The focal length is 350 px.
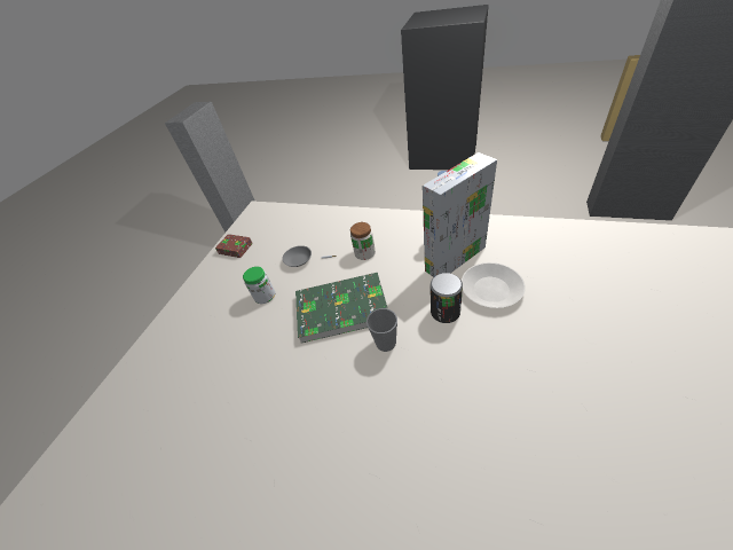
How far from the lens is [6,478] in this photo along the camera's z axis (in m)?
1.654

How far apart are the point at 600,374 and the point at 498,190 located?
2.155m

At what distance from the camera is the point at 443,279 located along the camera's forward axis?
82.7 cm

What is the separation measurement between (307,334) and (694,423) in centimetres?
79.4

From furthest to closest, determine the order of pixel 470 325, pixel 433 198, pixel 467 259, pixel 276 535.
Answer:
1. pixel 467 259
2. pixel 470 325
3. pixel 433 198
4. pixel 276 535

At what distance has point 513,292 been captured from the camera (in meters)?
0.896

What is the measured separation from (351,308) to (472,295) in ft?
1.034

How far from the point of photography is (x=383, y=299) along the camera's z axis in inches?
36.20

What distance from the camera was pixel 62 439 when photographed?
80.2 cm

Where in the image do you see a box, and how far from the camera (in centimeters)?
[457, 213], 84.8 centimeters

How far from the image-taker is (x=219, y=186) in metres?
2.161

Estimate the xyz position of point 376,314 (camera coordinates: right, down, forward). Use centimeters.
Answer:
(2.3, 9.2, 82.1)

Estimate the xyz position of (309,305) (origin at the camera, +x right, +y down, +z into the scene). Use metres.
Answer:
(-0.152, 0.081, 0.942)

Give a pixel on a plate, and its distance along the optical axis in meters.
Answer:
[493, 285], 0.928 meters

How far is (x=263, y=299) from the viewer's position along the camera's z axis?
98.5 centimetres

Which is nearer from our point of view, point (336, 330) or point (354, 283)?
point (336, 330)

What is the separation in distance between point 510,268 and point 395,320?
363 millimetres

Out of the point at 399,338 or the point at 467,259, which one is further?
the point at 467,259

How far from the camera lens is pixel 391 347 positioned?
0.832 meters

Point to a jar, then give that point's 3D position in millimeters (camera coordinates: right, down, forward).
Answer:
(259, 284), at (-288, 26, 947)
